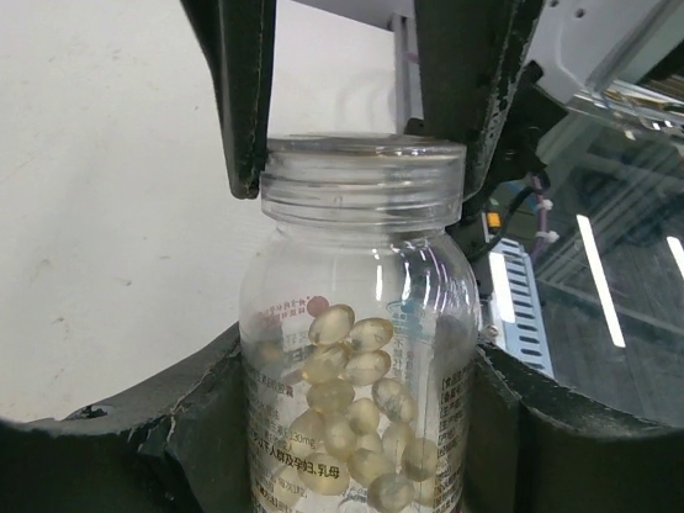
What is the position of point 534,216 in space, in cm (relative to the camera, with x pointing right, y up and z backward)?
(18.9, 3.9, -46.8)

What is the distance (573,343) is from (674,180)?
335 mm

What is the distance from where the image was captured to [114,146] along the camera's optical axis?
37.1 centimetres

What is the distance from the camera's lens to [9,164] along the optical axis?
33.7cm

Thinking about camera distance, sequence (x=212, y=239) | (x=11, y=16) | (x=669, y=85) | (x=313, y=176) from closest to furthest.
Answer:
(x=313, y=176) → (x=212, y=239) → (x=11, y=16) → (x=669, y=85)

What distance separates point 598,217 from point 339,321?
19.42 inches

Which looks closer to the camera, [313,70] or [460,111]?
[460,111]

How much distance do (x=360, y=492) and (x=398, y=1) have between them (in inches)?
25.14

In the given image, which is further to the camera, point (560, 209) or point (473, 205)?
point (560, 209)

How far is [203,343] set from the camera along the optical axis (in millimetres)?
303

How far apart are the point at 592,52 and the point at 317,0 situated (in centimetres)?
40.9

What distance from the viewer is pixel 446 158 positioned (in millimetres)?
85

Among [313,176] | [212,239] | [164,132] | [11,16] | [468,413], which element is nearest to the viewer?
[313,176]

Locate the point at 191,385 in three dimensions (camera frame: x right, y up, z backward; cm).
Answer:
(-2.7, -2.3, -8.8)

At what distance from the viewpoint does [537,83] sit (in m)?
0.301

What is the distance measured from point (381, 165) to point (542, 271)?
39.1cm

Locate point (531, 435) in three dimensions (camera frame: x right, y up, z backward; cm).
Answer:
(2.7, -2.6, -6.8)

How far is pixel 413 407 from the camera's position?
0.089 metres

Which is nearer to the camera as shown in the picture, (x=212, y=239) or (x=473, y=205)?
(x=212, y=239)

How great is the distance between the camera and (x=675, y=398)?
1.267ft

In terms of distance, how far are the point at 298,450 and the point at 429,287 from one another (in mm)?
40

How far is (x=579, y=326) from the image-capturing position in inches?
15.84

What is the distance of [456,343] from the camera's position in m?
0.093
